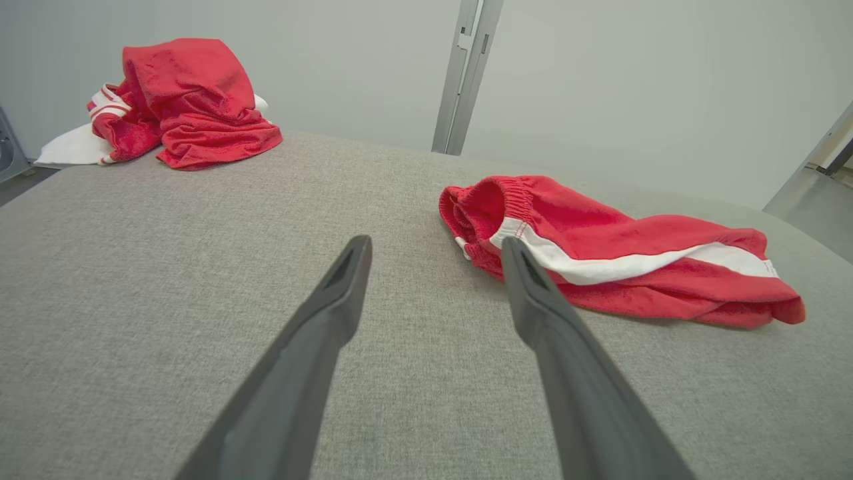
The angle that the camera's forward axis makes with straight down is 49 deg.
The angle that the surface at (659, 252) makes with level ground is 7 deg.
